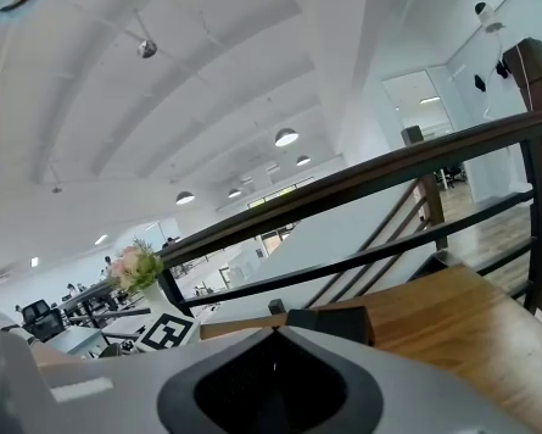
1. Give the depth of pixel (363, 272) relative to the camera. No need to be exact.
about 180 centimeters
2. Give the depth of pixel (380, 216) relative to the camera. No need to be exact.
about 177 centimeters
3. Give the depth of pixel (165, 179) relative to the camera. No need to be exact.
about 570 centimeters
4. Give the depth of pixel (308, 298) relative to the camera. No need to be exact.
about 207 centimeters
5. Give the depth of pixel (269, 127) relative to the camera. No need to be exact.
about 536 centimeters
